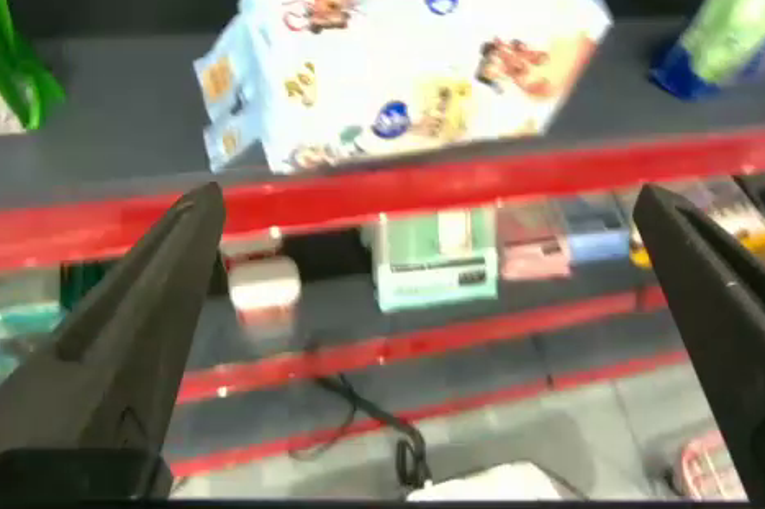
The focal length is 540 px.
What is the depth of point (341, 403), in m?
1.048
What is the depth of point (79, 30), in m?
0.392
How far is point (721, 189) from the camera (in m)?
0.889
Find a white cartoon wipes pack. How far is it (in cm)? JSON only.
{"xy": [402, 59], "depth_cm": 28.7}
